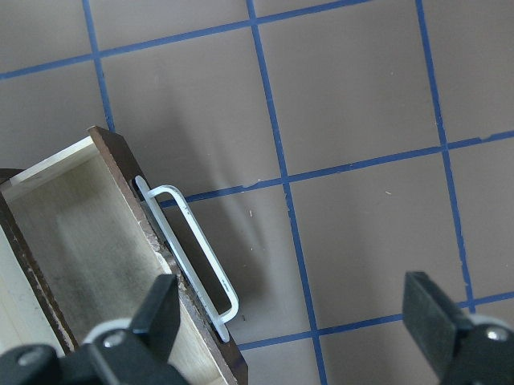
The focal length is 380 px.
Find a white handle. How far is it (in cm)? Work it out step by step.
Pixel: (218, 318)
Edges: (158, 187), (229, 319)
Apparent span = sqrt((229 - 158)**2 + (319 - 187)**2) = 150 px
Physical span ~ 16.6 cm
Distance = focal length * physical span / apparent span = 380 * 16.6 / 150 = 42.1 cm
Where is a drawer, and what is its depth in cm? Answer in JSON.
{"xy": [83, 252], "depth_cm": 46.9}
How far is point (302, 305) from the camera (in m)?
0.56
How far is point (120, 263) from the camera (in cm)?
47.0
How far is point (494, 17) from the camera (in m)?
0.54
